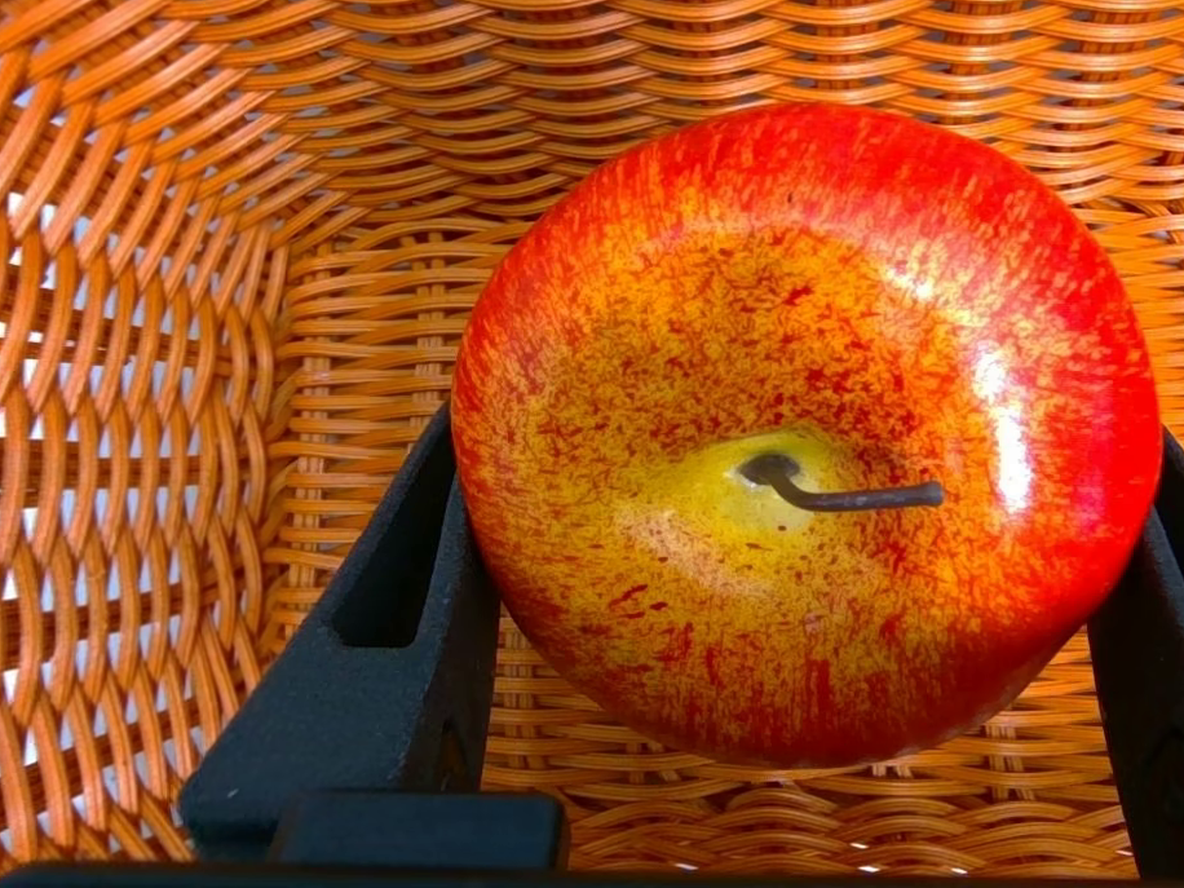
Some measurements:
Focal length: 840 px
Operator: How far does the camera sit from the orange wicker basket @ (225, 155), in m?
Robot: about 0.157m
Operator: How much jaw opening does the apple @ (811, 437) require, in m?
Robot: about 0.070m
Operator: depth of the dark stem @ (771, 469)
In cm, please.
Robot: about 8.1cm
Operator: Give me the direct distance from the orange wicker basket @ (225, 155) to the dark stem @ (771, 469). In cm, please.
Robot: about 13.5cm
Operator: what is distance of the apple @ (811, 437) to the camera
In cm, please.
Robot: about 8.0cm
